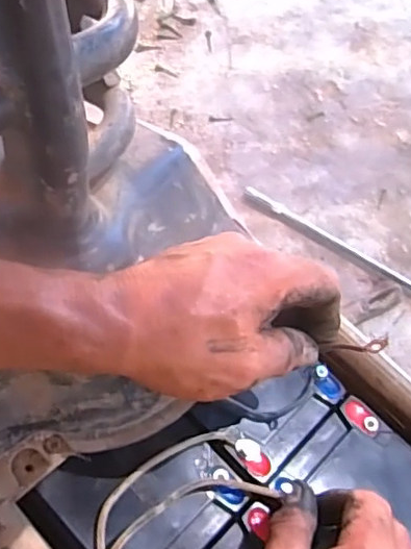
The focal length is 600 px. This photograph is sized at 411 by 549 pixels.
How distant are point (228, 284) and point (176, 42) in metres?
0.588

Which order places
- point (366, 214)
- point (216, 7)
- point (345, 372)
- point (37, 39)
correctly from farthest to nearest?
point (216, 7), point (366, 214), point (345, 372), point (37, 39)

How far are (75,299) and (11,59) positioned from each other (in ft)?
0.343

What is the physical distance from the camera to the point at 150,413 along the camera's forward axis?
1.150 ft

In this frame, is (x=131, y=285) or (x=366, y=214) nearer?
(x=131, y=285)

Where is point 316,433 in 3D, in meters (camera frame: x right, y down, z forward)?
(0.073, 0.105, 0.395)

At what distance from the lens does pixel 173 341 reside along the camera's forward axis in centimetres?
26.4

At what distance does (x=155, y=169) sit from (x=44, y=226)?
95mm

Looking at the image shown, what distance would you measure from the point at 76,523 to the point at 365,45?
0.676 meters

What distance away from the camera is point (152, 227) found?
1.205ft

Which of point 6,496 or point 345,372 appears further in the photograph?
point 345,372

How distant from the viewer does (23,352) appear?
26.3 cm

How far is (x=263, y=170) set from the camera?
0.712m

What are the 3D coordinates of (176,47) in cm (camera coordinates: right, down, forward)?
(-3.8, -29.4, 77.3)

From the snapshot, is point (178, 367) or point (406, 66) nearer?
point (178, 367)

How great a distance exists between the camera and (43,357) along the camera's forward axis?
0.868 ft

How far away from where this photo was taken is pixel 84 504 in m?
0.342

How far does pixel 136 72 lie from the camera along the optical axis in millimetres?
756

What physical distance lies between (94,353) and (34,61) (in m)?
0.126

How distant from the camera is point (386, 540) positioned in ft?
0.979

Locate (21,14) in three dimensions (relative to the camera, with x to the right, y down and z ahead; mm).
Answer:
(-71, -100, 228)

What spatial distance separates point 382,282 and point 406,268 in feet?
0.117

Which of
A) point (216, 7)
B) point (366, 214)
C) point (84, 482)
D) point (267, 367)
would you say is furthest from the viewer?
point (216, 7)
